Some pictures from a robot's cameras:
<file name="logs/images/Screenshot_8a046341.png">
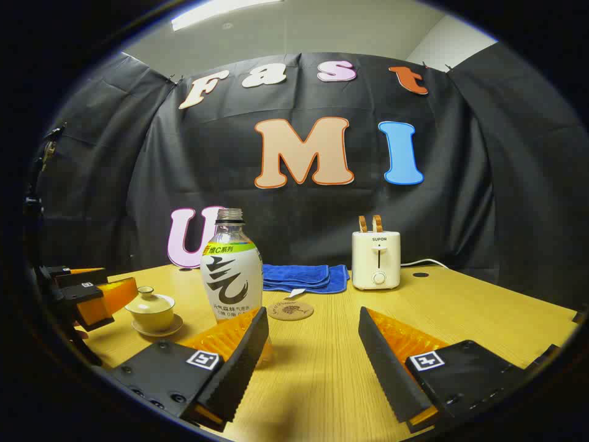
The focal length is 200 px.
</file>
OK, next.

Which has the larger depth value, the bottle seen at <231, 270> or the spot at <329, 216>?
From the camera's viewpoint, the farther of the bottle seen at <231, 270> and the spot at <329, 216> is the spot at <329, 216>.
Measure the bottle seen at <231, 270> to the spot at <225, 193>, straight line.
The straight-line distance between the bottle seen at <231, 270> and the spot at <225, 193> is 71.2cm.
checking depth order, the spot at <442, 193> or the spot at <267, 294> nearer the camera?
Weighing the spot at <442, 193> against the spot at <267, 294> for camera distance, the nearer is the spot at <267, 294>.
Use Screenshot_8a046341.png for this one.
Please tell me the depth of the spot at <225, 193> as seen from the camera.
The spot at <225, 193> is at a depth of 79.7cm.
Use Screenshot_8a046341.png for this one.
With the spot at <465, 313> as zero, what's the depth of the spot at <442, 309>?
Depth-wise, the spot at <442, 309> exceeds the spot at <465, 313> by 4.8cm.
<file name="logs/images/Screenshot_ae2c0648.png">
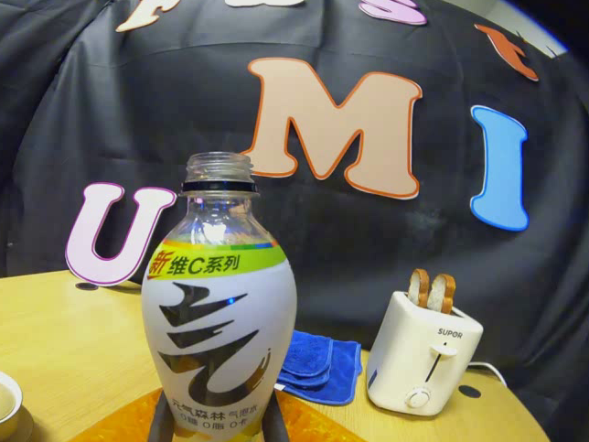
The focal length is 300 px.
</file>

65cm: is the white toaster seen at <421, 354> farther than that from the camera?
no
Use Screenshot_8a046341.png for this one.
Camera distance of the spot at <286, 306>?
From the lens, the spot at <286, 306> is about 36.6cm away.
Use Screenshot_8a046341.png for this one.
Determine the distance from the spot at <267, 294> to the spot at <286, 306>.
A string stretched from the spot at <267, 294> to the spot at <286, 306> would measure 10.6cm.
